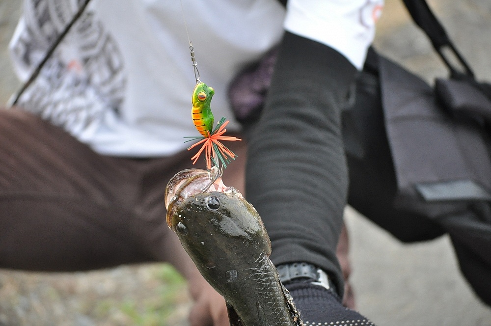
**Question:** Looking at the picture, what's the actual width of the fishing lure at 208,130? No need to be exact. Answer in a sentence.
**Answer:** The fishing lure at 208,130 is roughly 38 mm across.

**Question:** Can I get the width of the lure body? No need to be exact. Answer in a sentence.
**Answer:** Measured across, the lure body comes to 16 mm.

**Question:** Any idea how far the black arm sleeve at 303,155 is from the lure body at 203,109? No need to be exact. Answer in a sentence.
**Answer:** In the real scene, the black arm sleeve at 303,155 and the lure body at 203,109 are separated by 239 mm, point to point.

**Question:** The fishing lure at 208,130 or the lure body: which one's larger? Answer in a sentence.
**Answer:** In actual size, the bigger of the lure body and the fishing lure at 208,130 is the fishing lure.

